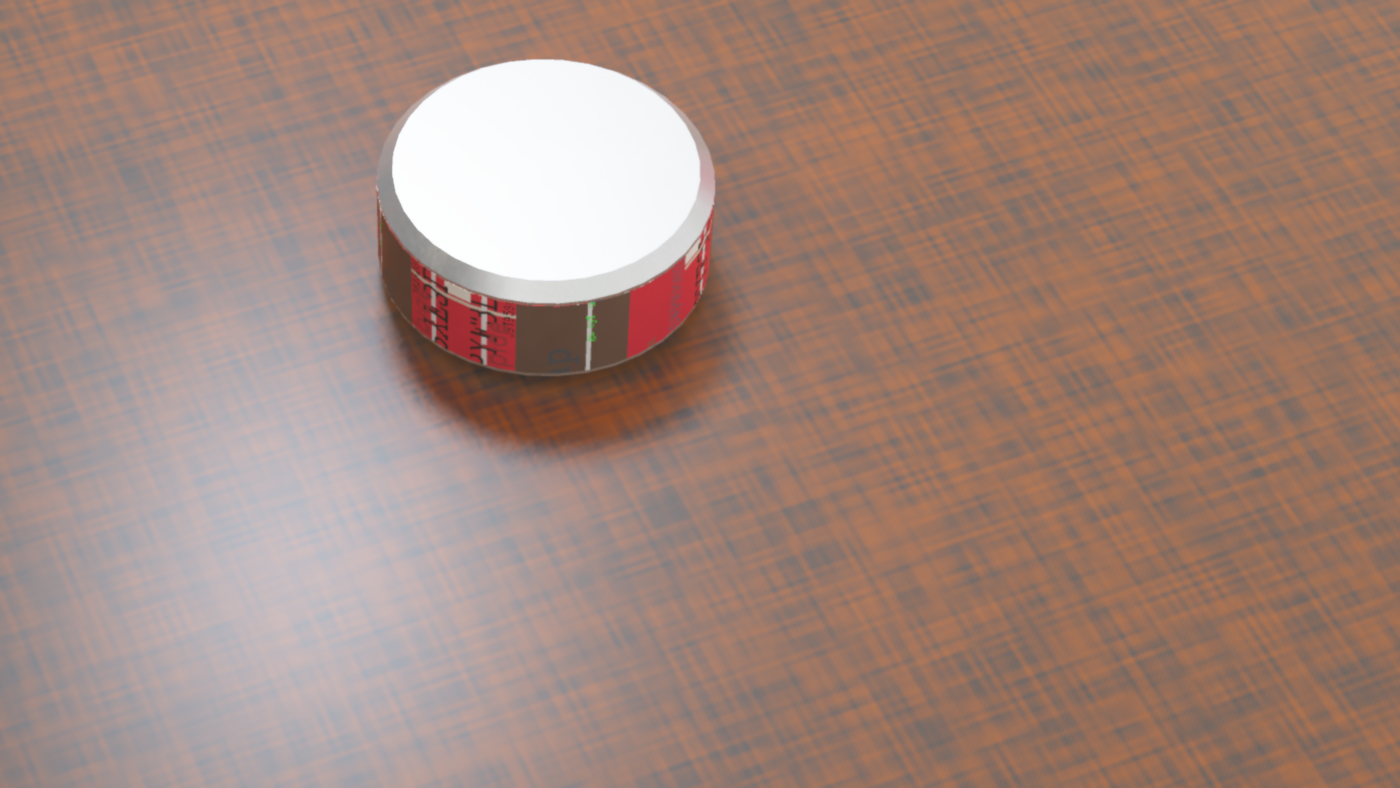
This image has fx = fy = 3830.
| the can near <545, 217> camera distance (cm) | 94.7 |
| the spot at pixel <533, 371> distance from the can near <545, 217> (cm) | 3.9 |
| the spot at pixel <933, 187> distance from viewpoint (cm) | 100.9 |
| the spot at pixel <88, 613> camera range (cm) | 90.4 |
| the spot at pixel <477, 226> range from camera (cm) | 94.4 |
| true distance the spot at pixel <88, 613> to the spot at pixel <477, 226> (cm) | 13.5 |
